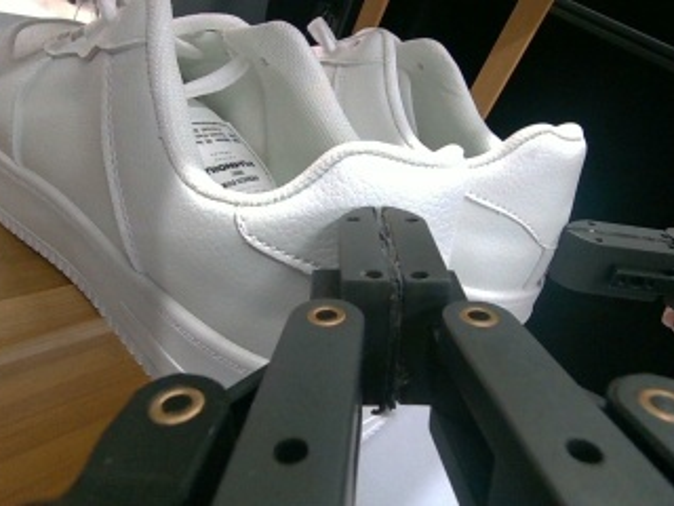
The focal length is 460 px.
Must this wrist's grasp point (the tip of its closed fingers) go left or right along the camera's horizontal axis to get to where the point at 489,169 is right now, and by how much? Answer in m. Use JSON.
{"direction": "right", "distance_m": 0.039}

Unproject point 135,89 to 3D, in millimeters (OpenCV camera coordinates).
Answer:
(-60, -48, 137)

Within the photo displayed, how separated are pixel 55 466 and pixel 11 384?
2.82 inches

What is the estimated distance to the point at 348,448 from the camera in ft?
0.169

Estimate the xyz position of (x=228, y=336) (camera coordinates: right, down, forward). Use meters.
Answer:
(-0.035, 0.027, 0.147)

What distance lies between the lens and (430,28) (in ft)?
4.216

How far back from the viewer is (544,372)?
0.062 metres

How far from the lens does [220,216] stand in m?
0.121

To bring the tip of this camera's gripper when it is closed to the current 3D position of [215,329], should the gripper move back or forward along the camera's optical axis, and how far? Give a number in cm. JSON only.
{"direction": "forward", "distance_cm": 3.6}

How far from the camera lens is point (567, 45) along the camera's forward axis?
1.079 m

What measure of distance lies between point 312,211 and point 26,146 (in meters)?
0.122

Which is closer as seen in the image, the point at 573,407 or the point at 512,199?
the point at 573,407

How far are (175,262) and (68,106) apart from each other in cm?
7.0

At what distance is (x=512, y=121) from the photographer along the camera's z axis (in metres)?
1.187

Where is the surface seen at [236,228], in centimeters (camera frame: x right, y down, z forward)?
(-2.6, -0.6, 12.1)

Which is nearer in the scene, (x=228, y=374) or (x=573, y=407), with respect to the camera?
(x=573, y=407)

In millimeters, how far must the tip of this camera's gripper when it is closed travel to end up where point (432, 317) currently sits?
28

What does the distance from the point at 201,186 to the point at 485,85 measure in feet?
0.941

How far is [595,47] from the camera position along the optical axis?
1.043 meters

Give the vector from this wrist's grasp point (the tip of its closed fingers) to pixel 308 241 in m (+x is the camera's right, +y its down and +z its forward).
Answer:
(-0.020, -0.005, 0.010)

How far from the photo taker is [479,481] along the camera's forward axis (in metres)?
0.067

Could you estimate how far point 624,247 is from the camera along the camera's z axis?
183mm

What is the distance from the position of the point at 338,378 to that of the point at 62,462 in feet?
1.038

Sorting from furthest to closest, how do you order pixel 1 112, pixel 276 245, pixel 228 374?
pixel 1 112 > pixel 228 374 > pixel 276 245

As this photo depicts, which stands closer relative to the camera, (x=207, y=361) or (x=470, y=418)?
(x=470, y=418)

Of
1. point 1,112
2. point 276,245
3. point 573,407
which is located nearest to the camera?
point 573,407

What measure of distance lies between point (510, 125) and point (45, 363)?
116.5cm
